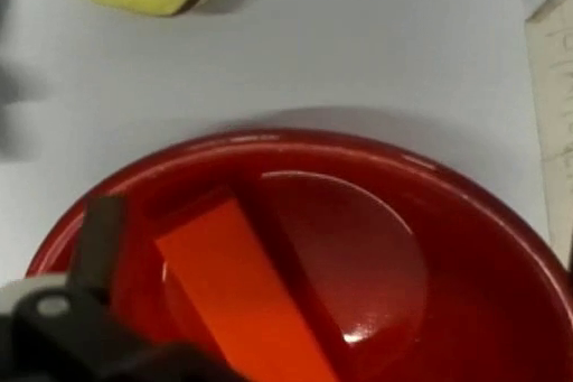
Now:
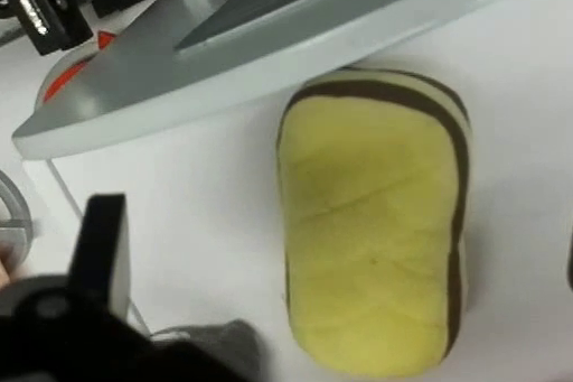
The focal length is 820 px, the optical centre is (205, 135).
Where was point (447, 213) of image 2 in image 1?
out of view
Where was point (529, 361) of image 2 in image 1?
[277, 86]
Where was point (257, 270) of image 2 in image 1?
out of view
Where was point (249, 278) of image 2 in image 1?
out of view
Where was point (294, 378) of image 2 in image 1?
[30, 40]
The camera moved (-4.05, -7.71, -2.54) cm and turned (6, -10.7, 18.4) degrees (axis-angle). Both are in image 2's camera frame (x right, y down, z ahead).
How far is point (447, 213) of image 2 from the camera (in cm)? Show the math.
In image 1: out of view, so can't triangulate
Estimated depth ≈ 21.0 cm
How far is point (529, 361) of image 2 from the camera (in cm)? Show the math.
In image 1: (277, 86)
Lens distortion: small
With the camera's turn undone = (277, 86) rotated by (-6, 10.7, -18.4) degrees = (427, 125)
Shift in y = 125 − 361 = -236 px
Pixels from centre = 125 − 135 = -10 px
Depth = (focal length × move down − pixels from centre × move ahead) / shift = (820 × (-7.71) − (-10) × (-2.54)) / (-236) = (-6322.2 − 25.4) / (-236) = -6347.6 / (-236) = 26.9 cm
